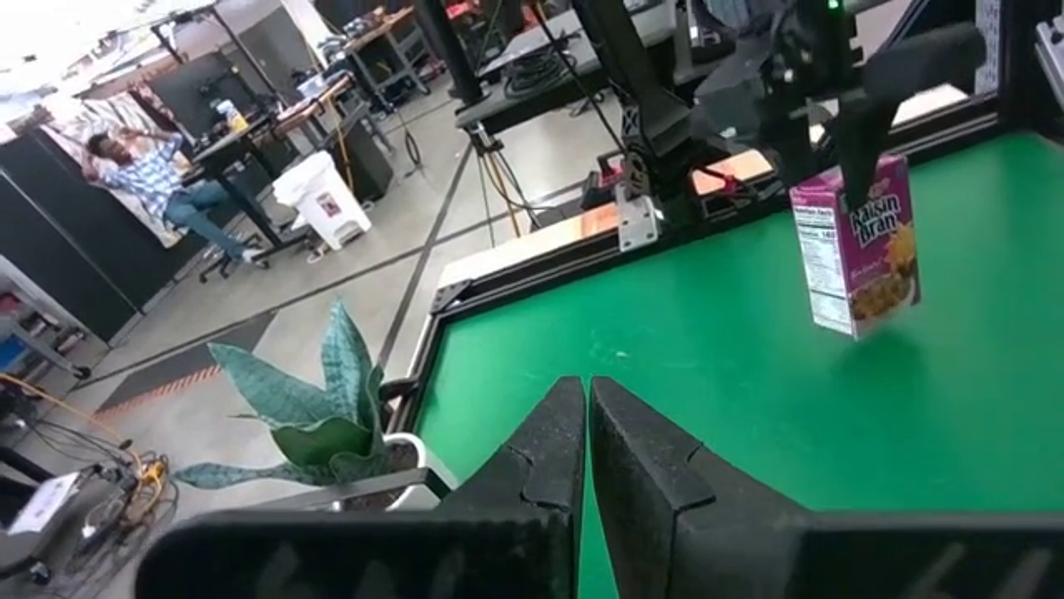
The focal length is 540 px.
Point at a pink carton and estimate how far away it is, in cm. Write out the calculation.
Position in the image: (858, 243)
Opposite edges: (804, 260), (915, 239)
Apparent span = sqrt((915 - 804)**2 + (260 - 239)**2) = 113 px
True span ~ 8.3 cm
Depth = focal length * true span / apparent span = 540 * 8.3 / 113 = 39.7 cm
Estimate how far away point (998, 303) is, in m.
0.42
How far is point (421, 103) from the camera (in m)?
5.68
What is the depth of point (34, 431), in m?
3.04
